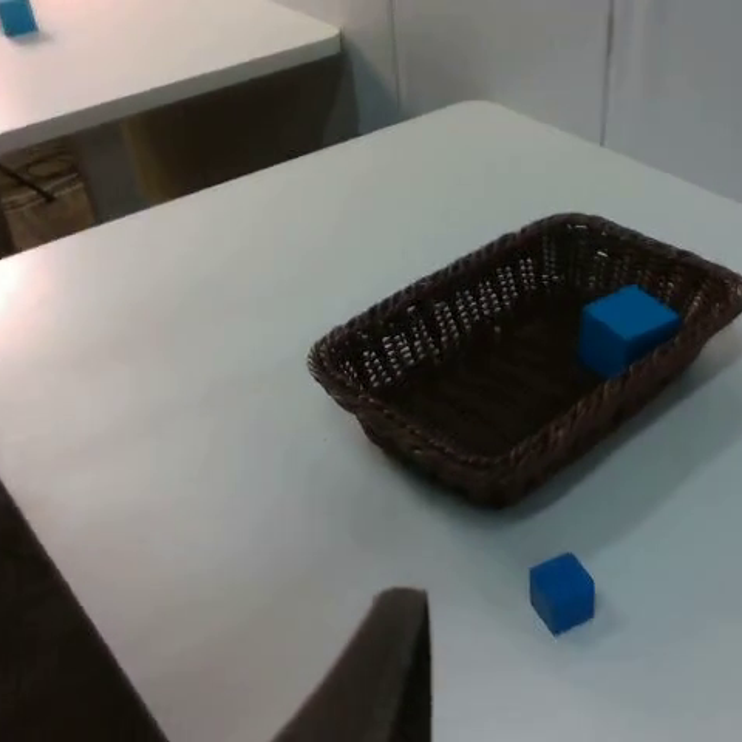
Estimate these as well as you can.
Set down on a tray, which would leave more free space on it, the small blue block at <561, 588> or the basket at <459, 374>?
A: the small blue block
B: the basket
A
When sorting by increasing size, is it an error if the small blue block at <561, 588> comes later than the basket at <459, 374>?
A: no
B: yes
B
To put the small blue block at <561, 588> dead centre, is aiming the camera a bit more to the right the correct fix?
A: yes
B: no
A
